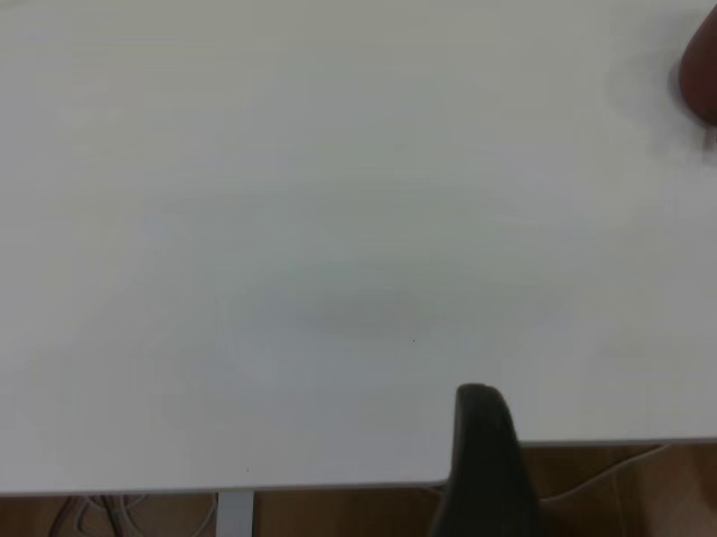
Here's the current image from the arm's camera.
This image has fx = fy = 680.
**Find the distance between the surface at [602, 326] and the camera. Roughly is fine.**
19in

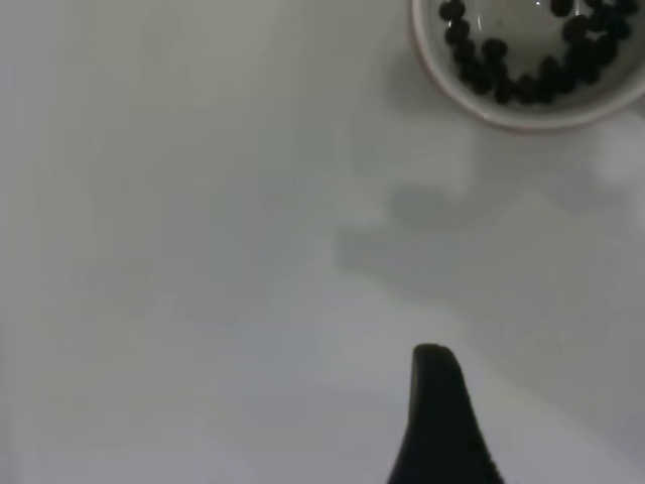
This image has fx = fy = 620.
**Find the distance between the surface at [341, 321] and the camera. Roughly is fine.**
13in

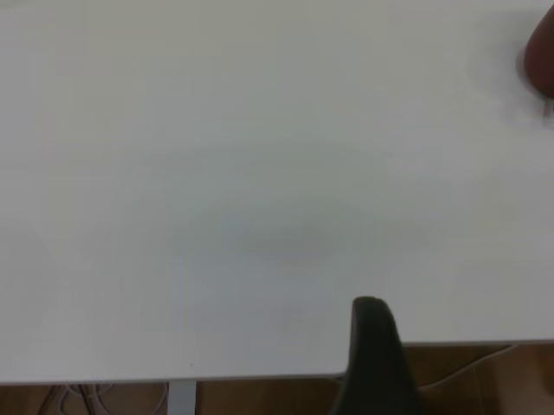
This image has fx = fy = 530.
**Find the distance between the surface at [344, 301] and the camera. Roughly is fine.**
19in

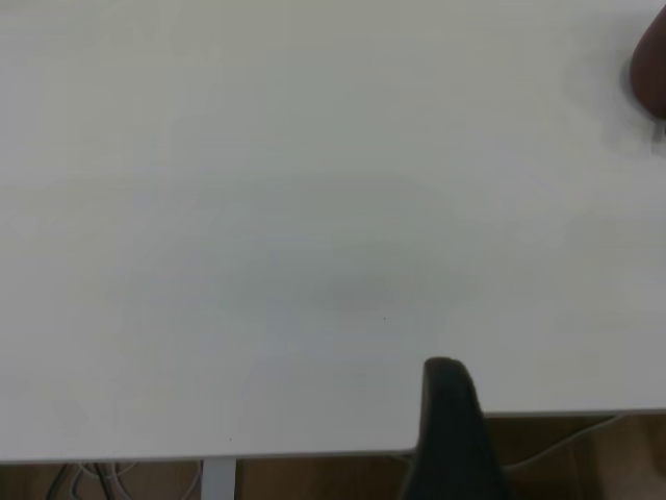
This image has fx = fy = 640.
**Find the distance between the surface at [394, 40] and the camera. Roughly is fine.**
24in

